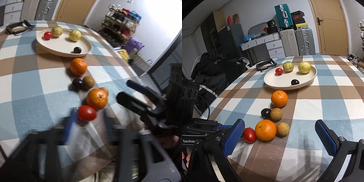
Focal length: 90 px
- the small tomato at (279, 71) z-depth: 36.7 cm
- the brown fruit at (276, 114) observed depth: 17.8 cm
- measured distance the brown fruit at (276, 114) to the red tomato at (249, 134): 7.1 cm
- estimated depth of the dark plum at (294, 82): 26.2 cm
- camera range to pixel (331, 128): 13.0 cm
- pixel (291, 67) depth (from camera): 35.8 cm
